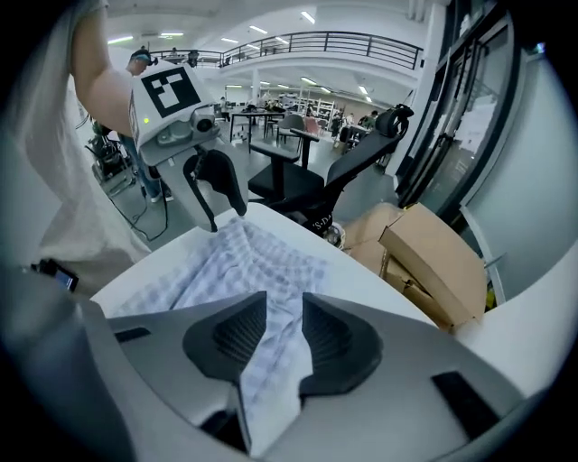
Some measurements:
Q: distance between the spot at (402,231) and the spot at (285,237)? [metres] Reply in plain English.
Measured in 3D, the distance from the spot at (402,231) to the spot at (285,237) is 0.24 m.

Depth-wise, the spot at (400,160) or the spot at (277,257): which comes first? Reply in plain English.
The spot at (400,160) and the spot at (277,257) differ in depth, and the closer of them is the spot at (277,257).

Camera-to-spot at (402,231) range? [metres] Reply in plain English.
Looking through the camera, the spot at (402,231) is about 0.23 m away.

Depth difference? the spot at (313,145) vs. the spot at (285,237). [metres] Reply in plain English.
The depth gap between the spot at (285,237) and the farther spot at (313,145) is 2.97 m.

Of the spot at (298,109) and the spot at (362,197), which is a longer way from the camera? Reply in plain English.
Of the two, the spot at (298,109) and the spot at (362,197), the farther is the spot at (298,109).

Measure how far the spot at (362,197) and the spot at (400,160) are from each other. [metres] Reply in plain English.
The spot at (362,197) and the spot at (400,160) sit about 1.78 m from each other.

